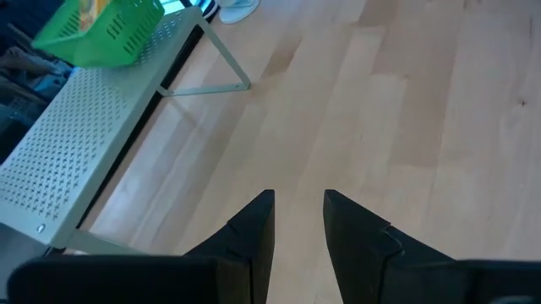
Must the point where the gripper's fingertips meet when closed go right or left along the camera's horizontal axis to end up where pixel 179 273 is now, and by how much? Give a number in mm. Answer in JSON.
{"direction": "left", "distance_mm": 22}

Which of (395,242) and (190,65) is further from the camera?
(190,65)

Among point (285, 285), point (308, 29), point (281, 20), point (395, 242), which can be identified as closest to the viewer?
point (395, 242)

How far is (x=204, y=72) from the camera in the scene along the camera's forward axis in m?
0.57

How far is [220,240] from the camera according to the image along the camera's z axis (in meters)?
0.07

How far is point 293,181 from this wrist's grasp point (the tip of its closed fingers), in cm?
23.3

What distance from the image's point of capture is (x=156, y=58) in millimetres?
327

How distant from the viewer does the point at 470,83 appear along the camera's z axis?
307mm

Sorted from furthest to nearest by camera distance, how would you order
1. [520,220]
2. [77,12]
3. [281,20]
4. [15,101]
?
[15,101] → [281,20] → [77,12] → [520,220]

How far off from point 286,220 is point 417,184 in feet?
0.48

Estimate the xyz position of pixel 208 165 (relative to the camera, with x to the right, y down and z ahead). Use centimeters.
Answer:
(-9.9, 1.7, 42.0)

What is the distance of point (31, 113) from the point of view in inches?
91.97

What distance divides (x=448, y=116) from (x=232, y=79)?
353mm

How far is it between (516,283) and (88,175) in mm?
306

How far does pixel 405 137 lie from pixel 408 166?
3.8 cm

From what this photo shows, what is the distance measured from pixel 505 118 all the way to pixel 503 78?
5.4 cm

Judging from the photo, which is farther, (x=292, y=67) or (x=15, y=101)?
(x=15, y=101)

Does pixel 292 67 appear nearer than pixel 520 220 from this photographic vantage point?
No

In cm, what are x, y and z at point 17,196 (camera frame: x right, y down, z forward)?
(-28.9, 4.7, 30.6)

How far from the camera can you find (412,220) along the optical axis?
262mm

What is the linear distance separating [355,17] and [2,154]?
9.253 ft

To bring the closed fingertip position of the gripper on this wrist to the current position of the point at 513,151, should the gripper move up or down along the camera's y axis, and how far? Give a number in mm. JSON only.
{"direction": "up", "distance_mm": 22}

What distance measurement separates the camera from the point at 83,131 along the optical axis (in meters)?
0.31

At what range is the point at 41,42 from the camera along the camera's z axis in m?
0.36

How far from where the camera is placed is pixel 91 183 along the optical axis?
0.26m

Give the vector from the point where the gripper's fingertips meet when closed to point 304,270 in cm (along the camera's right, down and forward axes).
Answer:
(2.3, 10.1, 17.2)

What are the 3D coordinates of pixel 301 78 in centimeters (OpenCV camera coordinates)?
(4.5, -11.9, 43.1)
